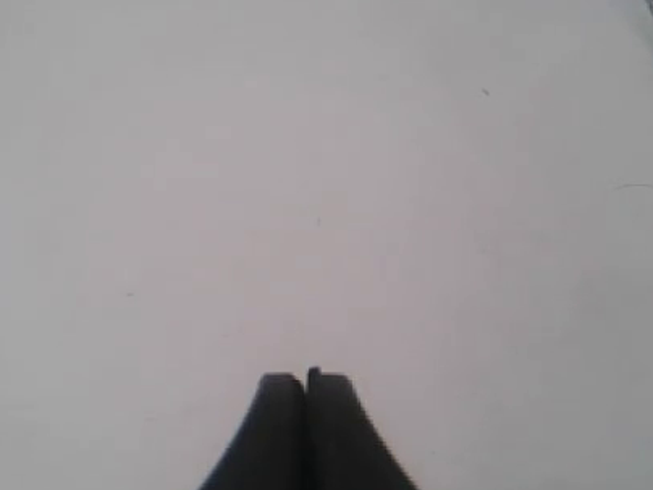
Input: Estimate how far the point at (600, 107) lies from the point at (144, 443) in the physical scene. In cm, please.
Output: Approximately 26.1 cm
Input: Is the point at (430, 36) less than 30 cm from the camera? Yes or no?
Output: No
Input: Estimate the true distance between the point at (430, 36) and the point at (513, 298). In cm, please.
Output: Approximately 20.3 cm
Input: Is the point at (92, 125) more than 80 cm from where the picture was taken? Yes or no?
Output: No
